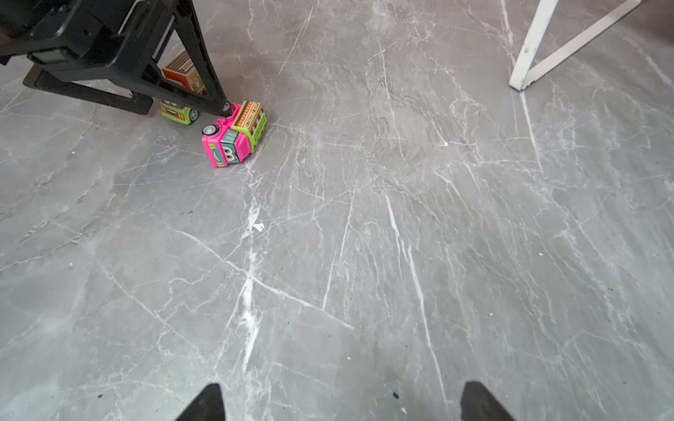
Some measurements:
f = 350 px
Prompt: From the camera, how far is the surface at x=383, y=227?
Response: 23.4cm

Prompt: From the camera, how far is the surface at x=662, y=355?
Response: 18.3cm

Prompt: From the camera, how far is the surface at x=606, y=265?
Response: 21.0cm

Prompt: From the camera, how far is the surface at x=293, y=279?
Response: 21.9cm

